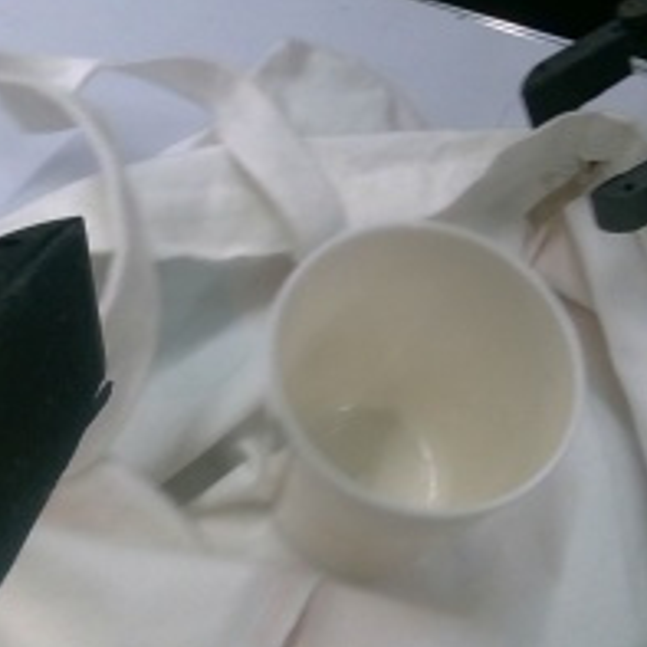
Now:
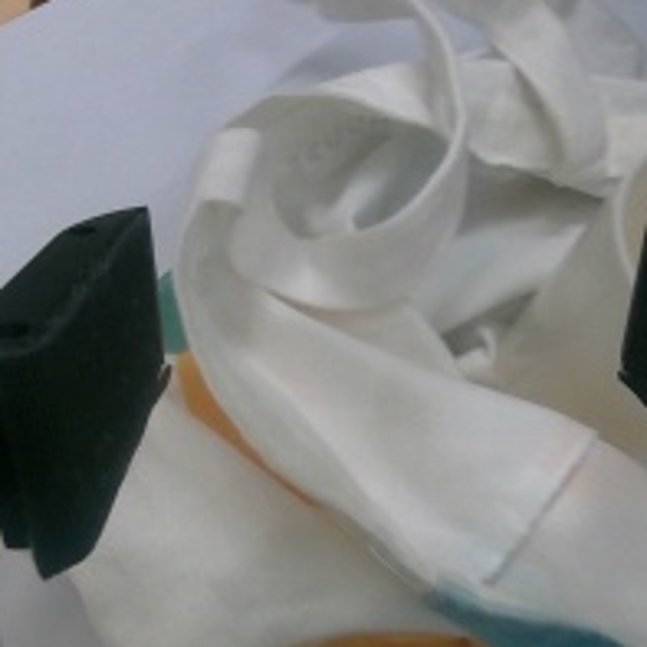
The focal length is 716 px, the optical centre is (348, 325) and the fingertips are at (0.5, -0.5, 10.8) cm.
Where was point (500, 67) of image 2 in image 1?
[213, 154]
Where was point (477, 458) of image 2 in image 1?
[182, 644]
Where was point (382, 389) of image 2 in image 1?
[76, 580]
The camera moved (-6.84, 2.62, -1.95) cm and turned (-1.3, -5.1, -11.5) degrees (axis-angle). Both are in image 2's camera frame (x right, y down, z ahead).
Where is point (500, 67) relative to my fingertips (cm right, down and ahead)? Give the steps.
Same point in image 1: (213, 154)
Lens distortion: small
Corrected for the turn = (213, 154) rotated by (1.3, 5.1, 11.5) degrees = (315, 122)
Shift in x = 315 - 500 = -185 px
Pixels from centre = 315 - 348 = -33 px
Depth = (focal length * move right - pixels from centre * move ahead) / shift = (716 * (-6.84) - (-33) * (-1.95)) / (-185) = (-4897.44 - 64.35) / (-185) = -4961.79 / (-185) = 26.8 cm
Right of the camera = (x - centre x) * depth / focal length = (500 - 348) * 26.8 / 716 = 5.7 cm
Down from the camera = (y - centre y) * depth / focal length = (67 - 325) * 26.8 / 716 = -9.7 cm
Offset = (right, down, depth) - fingertips = (5.7, -9.7, 26.8) - (0.5, -0.5, 10.8) = (5.2, -9.2, 16.0) cm
Is that point where the fingertips would close? no
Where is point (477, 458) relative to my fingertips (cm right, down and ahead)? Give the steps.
Same point in image 1: (182, 644)
Lens distortion: small
Corrected for the turn = (182, 644) rotated by (1.3, 5.1, 11.5) degrees = (192, 587)
Shift in x = 192 - 477 = -285 px
Pixels from centre = 192 - 348 = -156 px
Depth = (focal length * move right - pixels from centre * move ahead) / shift = (716 * (-6.84) - (-156) * (-1.95)) / (-285) = (-4897.44 - 304.2) / (-285) = -5201.64 / (-285) = 18.3 cm
Right of the camera = (x - centre x) * depth / focal length = (477 - 348) * 18.3 / 716 = 3.3 cm
Down from the camera = (y - centre y) * depth / focal length = (458 - 325) * 18.3 / 716 = 3.4 cm
Offset = (right, down, depth) - fingertips = (3.3, 3.4, 18.3) - (0.5, -0.5, 10.8) = (2.8, 3.9, 7.5) cm
Is that point where the fingertips would close? no
